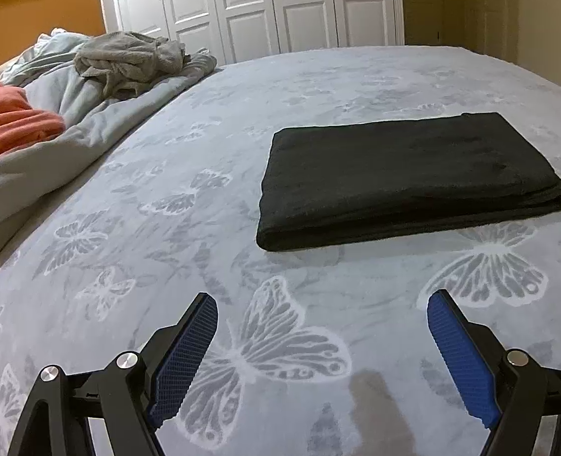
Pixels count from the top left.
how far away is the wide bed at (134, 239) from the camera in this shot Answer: 32.1 cm.
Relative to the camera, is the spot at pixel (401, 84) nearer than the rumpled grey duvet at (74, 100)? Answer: Yes.
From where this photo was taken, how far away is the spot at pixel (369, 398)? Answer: 14.8 cm.
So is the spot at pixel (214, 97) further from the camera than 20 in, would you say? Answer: Yes.
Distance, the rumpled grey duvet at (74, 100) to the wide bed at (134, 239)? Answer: 87.9 cm.
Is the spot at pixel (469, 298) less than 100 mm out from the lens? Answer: No.
